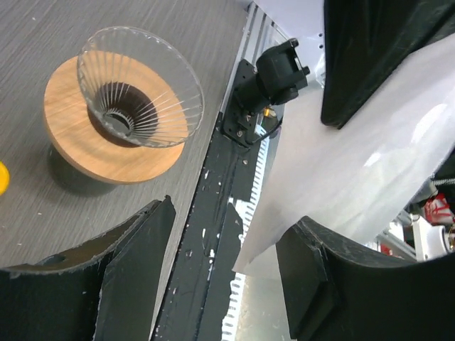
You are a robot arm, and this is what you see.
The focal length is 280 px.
Give me the fingertip distance to the filter near (x=370, y=163). Use millimeters.
74
Along the direction of approach, how far does the dripper near (x=138, y=85) lie ahead of the tips, in millimeters?
141
Compared with the jaws, is the dripper near (x=138, y=85) on the left or the right?
left
